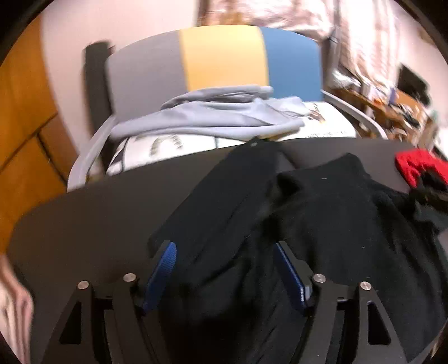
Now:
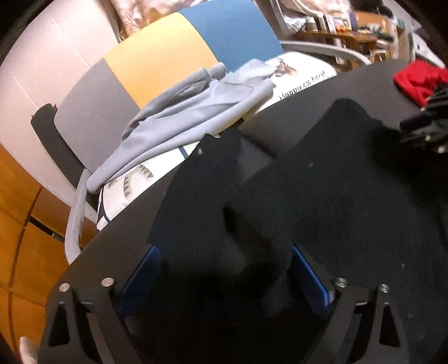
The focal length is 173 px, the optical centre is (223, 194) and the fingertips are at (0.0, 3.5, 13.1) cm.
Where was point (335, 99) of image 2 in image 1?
[346, 152]
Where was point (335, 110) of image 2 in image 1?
[346, 159]
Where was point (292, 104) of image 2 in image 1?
[314, 144]
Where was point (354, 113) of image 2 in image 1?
[358, 166]
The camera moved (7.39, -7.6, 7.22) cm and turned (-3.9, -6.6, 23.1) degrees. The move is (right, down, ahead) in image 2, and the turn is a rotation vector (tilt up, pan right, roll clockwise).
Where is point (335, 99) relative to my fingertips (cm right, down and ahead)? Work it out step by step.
Match in image 1: (346, 152)
Lens distortion: too large to triangulate
Depth ≈ 20.1 cm
Right of the camera ≈ 17.8 cm
Down from the camera ≈ -15.1 cm
Offset = (right, down, depth) − fingertips = (17.8, -15.1, 20.1) − (0.0, 3.5, 13.1) = (17.8, -18.6, 7.0) cm
Between the fingers? no
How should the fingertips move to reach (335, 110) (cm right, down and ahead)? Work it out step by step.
Match in image 1: (346, 159)
Lens distortion: too large to triangulate
Depth ≈ 18.8 cm
Right of the camera ≈ 16.2 cm
Down from the camera ≈ -12.1 cm
Offset = (right, down, depth) − fingertips = (16.2, -12.1, 18.8) − (0.0, 3.5, 13.1) = (16.2, -15.6, 5.7) cm
Between the fingers? no
